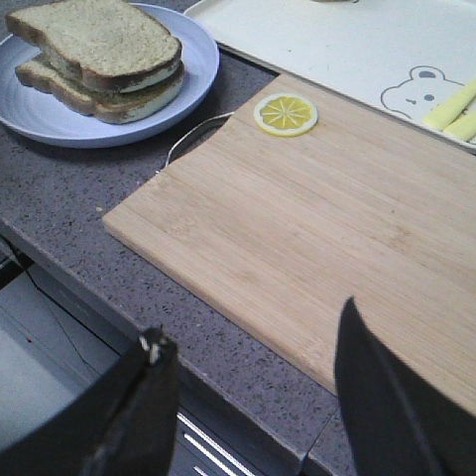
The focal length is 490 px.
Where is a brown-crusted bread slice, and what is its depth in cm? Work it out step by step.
Location: (106, 45)
Opposite edges: (37, 46), (180, 46)
Size in pixels = 180 - 37 = 143 px
Actual size ≈ 12.9 cm
Depth = focal length · actual size / size in pixels = 490 · 12.9 / 143 = 44.2 cm
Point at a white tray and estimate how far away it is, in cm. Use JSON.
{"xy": [396, 55], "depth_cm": 53.0}
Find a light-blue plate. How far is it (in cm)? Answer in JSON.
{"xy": [30, 111], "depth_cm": 46.8}
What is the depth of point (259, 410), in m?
0.295
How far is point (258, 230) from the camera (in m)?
0.361
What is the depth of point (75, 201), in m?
0.401
